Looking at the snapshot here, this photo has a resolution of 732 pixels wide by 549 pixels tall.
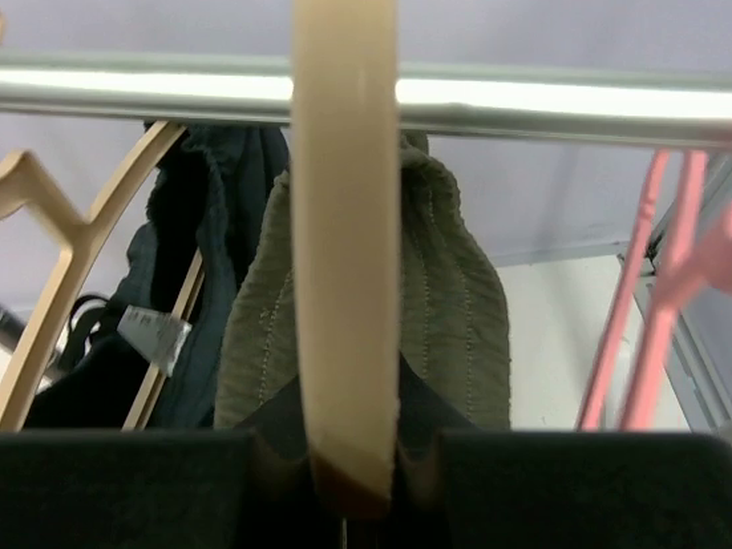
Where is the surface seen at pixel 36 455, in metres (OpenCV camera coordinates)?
(-0.026, 0.014, 0.040)

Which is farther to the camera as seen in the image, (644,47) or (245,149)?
(644,47)

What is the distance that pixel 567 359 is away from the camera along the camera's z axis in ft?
2.095

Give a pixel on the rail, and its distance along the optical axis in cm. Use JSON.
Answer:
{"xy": [573, 99], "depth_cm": 13.0}

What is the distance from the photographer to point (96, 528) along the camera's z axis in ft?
0.126

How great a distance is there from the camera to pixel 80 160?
1.678 ft

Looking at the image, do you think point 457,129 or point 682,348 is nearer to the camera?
point 457,129

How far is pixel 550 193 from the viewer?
62.8 centimetres

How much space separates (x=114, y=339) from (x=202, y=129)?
0.132m

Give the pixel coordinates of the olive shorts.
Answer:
(453,307)

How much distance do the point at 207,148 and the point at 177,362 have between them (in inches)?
5.11

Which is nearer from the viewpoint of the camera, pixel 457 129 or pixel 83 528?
pixel 83 528

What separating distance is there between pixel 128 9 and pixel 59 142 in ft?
0.550

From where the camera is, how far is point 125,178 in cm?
26.5

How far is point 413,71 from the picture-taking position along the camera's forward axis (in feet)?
0.458

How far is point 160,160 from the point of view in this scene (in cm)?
30.1

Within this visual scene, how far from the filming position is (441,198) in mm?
192

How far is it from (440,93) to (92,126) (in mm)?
449

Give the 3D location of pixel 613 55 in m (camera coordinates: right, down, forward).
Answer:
(0.225, -0.200, 0.470)
